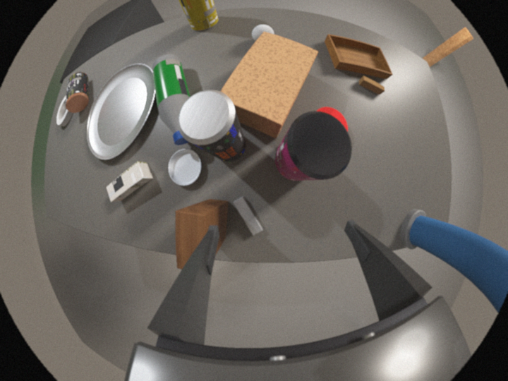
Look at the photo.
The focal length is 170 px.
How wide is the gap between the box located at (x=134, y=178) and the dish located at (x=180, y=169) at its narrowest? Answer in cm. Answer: 4.2 centimeters.
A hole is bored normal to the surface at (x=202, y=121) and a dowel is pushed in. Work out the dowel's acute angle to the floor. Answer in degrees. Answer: 90°.
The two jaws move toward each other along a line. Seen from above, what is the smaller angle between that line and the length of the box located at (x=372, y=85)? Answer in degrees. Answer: 13°.
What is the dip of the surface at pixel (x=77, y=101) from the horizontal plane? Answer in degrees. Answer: 90°.
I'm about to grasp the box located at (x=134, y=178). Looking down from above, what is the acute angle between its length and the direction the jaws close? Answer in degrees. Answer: 25°.
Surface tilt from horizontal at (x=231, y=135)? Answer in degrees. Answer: 90°.
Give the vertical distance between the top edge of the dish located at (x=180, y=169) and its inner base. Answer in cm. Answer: 0.8 centimeters.
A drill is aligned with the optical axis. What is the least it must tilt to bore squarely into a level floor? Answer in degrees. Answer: 3°.
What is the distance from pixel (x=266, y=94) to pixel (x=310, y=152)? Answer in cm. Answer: 10.9 centimeters.
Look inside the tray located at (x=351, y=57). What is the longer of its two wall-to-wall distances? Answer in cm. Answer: 13.7 centimeters.
